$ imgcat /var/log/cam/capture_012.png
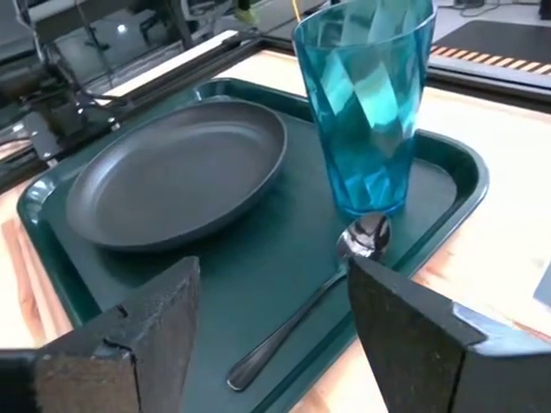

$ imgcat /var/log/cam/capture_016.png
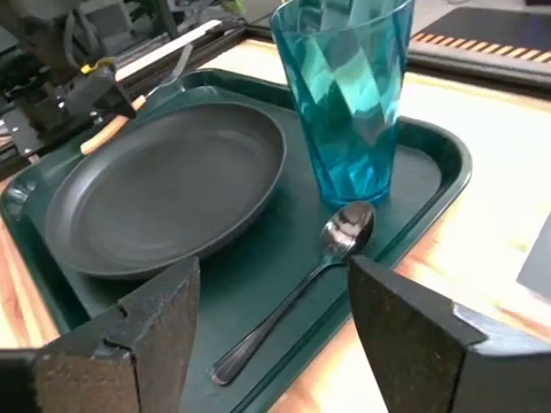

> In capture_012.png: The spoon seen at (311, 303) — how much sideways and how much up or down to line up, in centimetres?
4.2 cm right, then 11.2 cm down.
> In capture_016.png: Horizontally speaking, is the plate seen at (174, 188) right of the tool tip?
No.
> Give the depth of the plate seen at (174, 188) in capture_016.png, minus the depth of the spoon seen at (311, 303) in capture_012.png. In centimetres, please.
12.6 cm.
